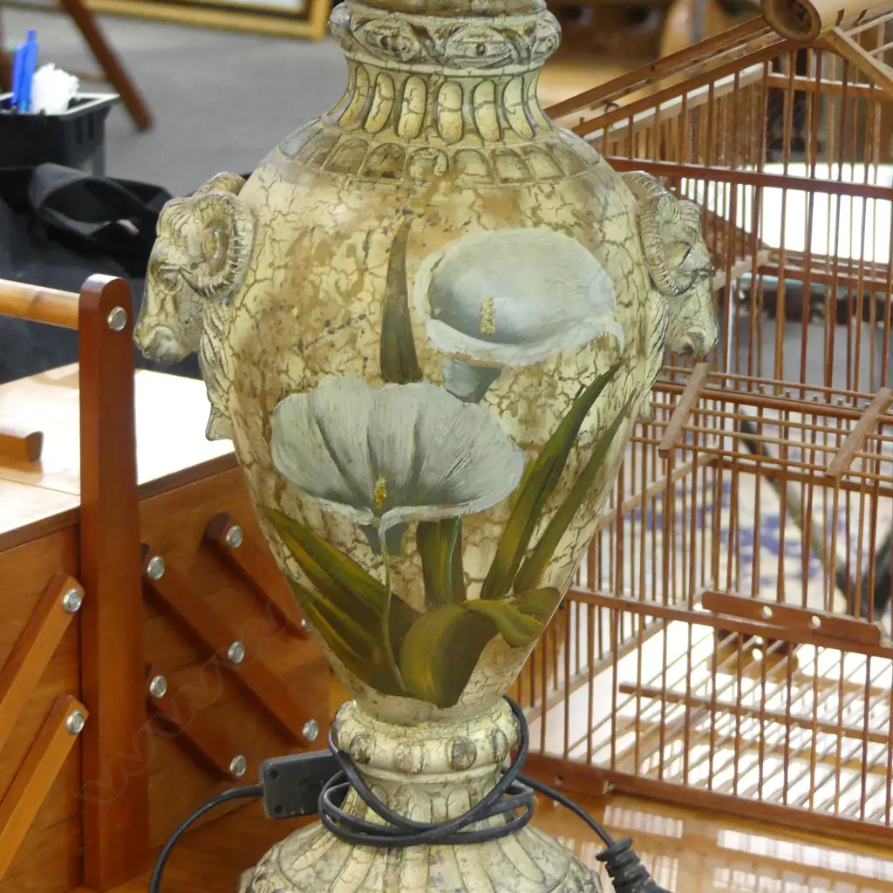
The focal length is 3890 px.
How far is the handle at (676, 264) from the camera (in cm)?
187.7
